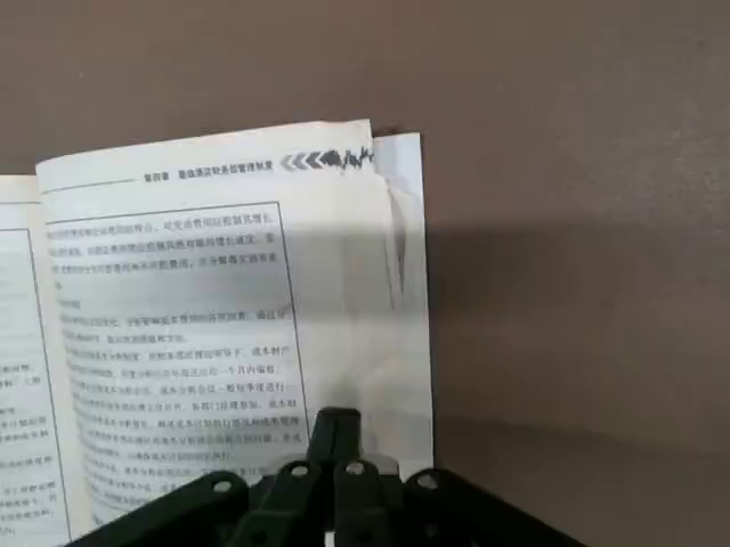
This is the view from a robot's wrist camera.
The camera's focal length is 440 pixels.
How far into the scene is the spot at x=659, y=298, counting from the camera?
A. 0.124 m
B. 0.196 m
A.

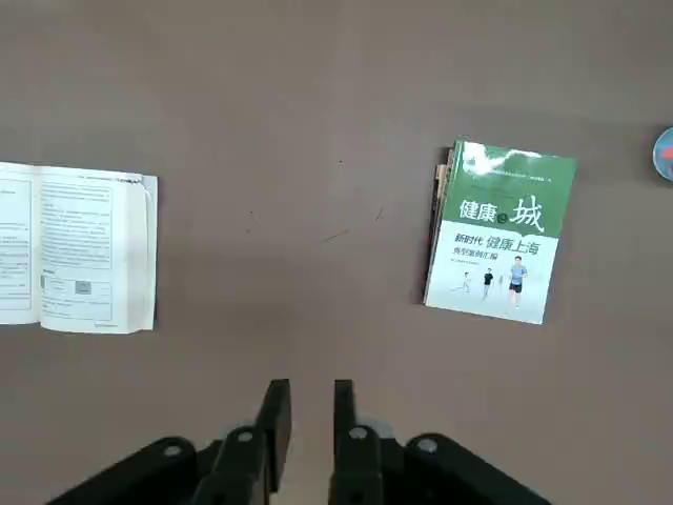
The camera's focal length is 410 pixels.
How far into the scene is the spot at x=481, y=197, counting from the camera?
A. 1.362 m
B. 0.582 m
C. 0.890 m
B.

